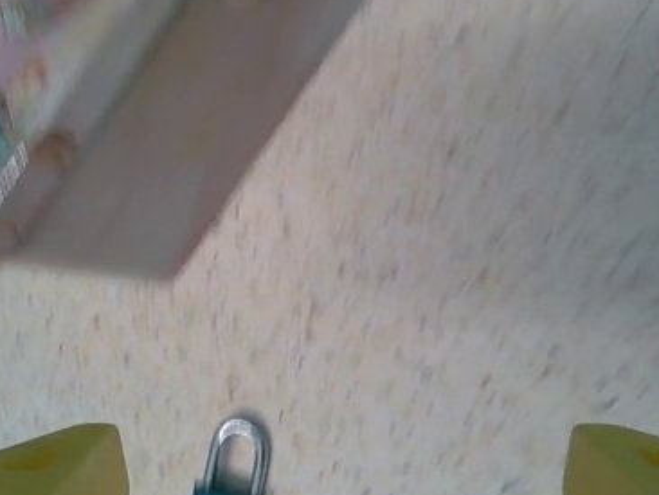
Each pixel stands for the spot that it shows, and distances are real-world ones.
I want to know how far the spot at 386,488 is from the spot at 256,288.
roughly 7.9 centimetres
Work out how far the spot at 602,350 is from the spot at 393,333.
roughly 6.1 centimetres
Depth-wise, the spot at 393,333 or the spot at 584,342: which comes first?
the spot at 584,342
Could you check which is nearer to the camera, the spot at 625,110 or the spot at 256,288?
the spot at 625,110
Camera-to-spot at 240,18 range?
roughly 20.8 centimetres
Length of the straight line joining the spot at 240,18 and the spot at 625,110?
roughly 11.4 centimetres
